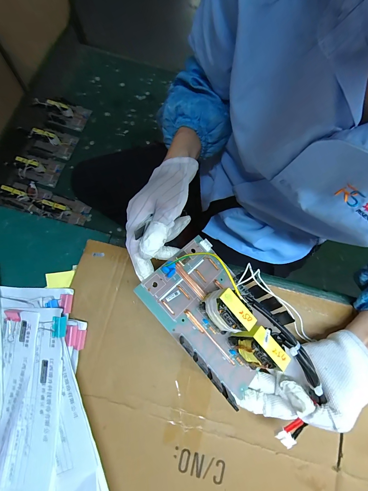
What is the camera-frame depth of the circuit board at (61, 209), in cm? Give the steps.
Edges: (32, 201), (91, 217)
Actual size parallel to the image plane ≈ 23.2 cm
Apparent size = sqrt((91 - 32)^2 + (217 - 201)^2) = 61 px
Focal length ≈ 230 px
Depth = focal length * actual size / apparent size = 230 * 23.2 / 61 = 87.5 cm
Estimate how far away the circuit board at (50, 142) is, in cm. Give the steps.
Edges: (27, 136), (74, 148)
Actual size parallel to the image plane ≈ 19.5 cm
Apparent size = sqrt((74 - 27)^2 + (148 - 136)^2) = 49 px
Depth = focal length * actual size / apparent size = 230 * 19.5 / 49 = 91.5 cm
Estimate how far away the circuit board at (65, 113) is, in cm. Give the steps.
Edges: (32, 103), (88, 118)
Actual size parallel to the image plane ≈ 24.1 cm
Apparent size = sqrt((88 - 32)^2 + (118 - 103)^2) = 58 px
Depth = focal length * actual size / apparent size = 230 * 24.1 / 58 = 95.6 cm
